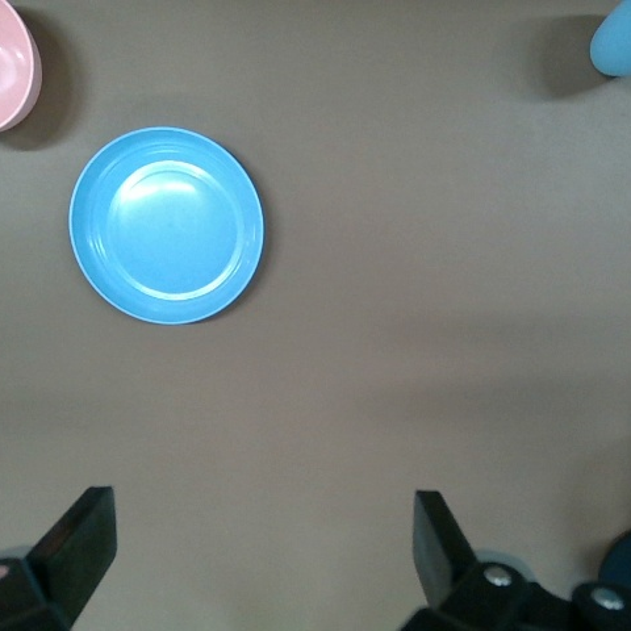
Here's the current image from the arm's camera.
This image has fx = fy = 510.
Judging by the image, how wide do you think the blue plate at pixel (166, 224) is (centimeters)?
19.9cm
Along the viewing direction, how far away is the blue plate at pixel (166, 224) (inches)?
21.0in
